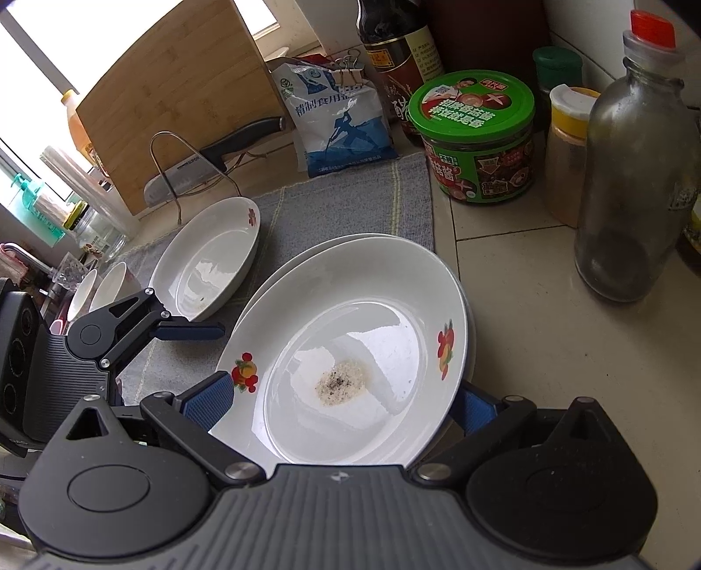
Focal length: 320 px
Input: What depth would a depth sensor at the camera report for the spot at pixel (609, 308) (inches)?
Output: 6.2
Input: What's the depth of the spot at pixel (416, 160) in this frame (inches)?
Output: 11.8
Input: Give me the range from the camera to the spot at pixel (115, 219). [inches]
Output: 21.7
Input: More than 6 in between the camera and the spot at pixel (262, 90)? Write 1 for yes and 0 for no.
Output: 1
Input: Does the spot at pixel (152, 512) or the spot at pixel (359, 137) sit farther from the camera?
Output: spot at pixel (359, 137)
